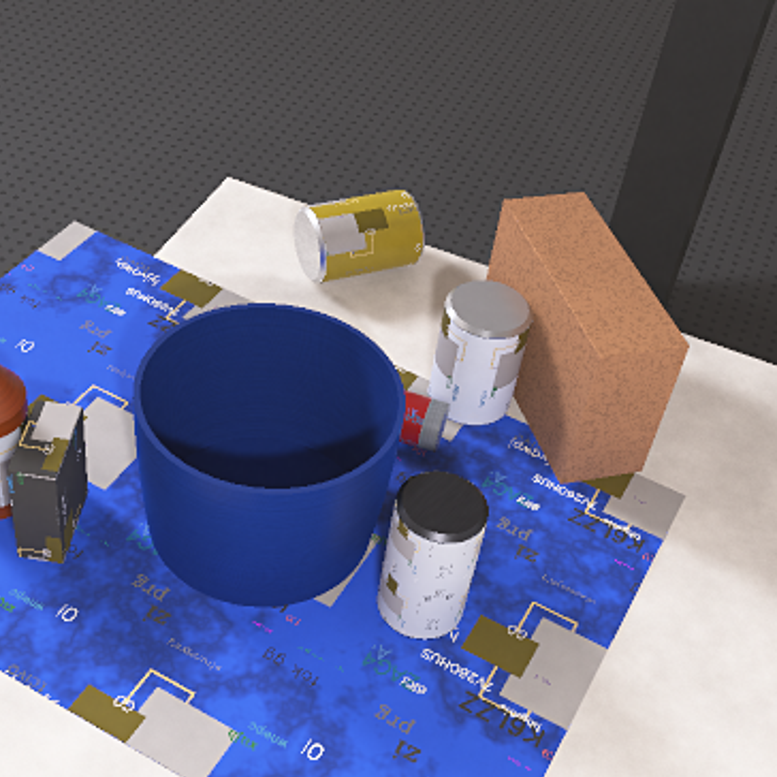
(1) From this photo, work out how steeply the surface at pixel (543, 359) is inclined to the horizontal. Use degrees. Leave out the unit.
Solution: 90
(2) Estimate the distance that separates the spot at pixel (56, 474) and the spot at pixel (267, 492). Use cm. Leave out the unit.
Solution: 16.0
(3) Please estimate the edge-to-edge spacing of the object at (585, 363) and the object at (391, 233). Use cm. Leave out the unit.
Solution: 8.4
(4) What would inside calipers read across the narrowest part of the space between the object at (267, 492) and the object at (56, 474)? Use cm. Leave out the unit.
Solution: 4.2
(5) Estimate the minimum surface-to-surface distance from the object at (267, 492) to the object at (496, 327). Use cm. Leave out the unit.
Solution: 9.9
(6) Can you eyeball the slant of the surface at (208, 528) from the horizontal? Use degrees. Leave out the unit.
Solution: 87
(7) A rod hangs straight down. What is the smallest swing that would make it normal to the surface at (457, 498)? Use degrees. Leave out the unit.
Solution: 0
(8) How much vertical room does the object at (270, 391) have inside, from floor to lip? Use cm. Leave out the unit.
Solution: 13.7
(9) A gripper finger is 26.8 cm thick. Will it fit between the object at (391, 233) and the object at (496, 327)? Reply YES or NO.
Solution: NO.
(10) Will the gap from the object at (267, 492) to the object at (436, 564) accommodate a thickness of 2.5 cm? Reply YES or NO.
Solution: NO.
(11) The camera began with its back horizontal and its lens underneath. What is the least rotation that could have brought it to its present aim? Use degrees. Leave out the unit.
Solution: 47
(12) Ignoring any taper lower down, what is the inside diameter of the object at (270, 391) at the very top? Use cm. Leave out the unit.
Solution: 18.8
